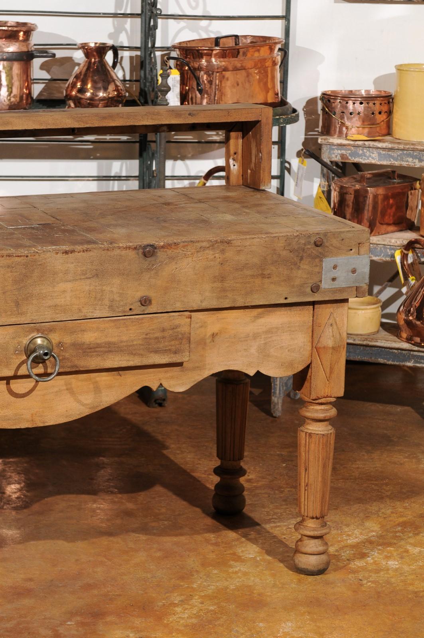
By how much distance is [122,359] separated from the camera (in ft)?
12.1

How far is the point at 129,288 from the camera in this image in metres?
3.61

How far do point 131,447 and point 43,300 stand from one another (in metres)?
2.35

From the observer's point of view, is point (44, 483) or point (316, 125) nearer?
point (44, 483)

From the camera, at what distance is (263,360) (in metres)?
3.96

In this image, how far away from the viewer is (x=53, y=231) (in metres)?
3.73

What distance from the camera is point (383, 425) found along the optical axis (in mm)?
6179

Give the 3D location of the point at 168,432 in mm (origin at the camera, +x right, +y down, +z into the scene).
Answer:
(-155, 408, 6027)

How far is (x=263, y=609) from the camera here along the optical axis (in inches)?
160

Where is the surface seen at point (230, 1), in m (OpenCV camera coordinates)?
(0.07, -1.30, 6.83)

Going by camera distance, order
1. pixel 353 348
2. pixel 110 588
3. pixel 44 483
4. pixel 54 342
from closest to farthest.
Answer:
pixel 54 342 < pixel 110 588 < pixel 44 483 < pixel 353 348

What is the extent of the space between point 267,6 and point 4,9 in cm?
109

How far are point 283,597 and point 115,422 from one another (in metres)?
2.13

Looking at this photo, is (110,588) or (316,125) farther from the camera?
(316,125)

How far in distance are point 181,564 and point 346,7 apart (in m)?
3.27

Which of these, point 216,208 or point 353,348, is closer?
point 216,208

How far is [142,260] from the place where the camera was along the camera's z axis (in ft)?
11.8

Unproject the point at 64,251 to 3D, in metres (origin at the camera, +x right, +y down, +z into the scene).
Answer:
(-0.31, -0.14, 3.46)

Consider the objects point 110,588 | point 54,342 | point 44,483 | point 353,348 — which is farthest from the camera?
point 353,348

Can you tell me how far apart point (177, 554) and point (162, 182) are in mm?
2113

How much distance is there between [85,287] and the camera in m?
3.53

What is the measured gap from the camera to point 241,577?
432 centimetres

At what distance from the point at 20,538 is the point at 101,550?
0.26 m
